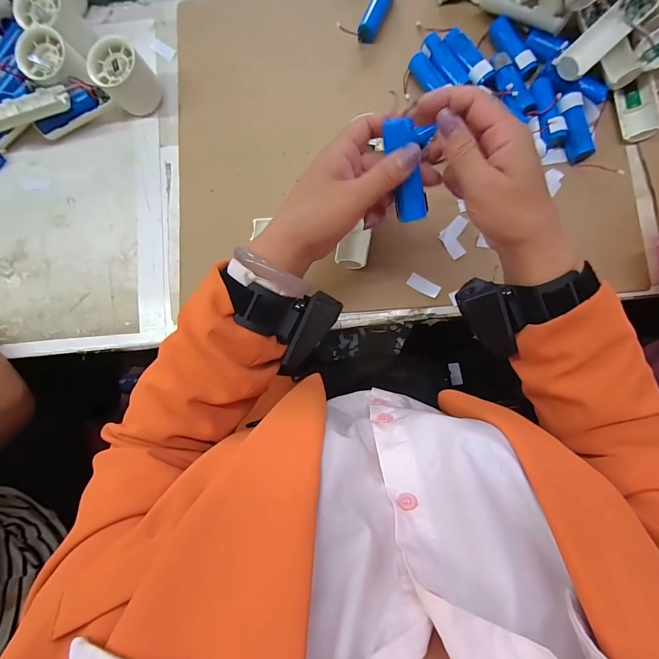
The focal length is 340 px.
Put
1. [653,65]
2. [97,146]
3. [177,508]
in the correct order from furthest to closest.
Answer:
[97,146] → [653,65] → [177,508]

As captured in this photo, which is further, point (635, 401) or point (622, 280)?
point (622, 280)

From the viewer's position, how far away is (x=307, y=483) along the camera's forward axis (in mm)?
194

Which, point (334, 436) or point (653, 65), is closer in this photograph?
point (334, 436)

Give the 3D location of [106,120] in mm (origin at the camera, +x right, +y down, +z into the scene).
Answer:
(-279, -261, 430)

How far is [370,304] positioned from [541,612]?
27.9 cm

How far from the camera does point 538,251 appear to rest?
246 millimetres

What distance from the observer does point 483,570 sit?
0.166 meters

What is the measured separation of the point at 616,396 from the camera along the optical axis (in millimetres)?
265

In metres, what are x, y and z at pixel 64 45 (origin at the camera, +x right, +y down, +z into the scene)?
(-0.293, -0.314, 0.380)

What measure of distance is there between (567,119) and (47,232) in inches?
23.73

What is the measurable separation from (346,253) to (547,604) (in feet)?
0.981

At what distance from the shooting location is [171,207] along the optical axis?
0.407m

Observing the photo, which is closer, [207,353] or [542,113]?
[207,353]

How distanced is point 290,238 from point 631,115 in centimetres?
41.9

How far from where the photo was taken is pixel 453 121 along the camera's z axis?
0.778 feet

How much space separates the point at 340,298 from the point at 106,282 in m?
0.270

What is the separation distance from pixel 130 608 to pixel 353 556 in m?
0.102

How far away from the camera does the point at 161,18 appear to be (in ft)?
1.444

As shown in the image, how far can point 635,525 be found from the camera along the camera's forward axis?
19.6cm

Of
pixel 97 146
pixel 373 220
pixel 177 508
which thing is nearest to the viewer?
pixel 177 508

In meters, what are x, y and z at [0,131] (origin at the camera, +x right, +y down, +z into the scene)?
(-0.381, -0.229, 0.398)

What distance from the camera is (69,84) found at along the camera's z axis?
1.248 feet
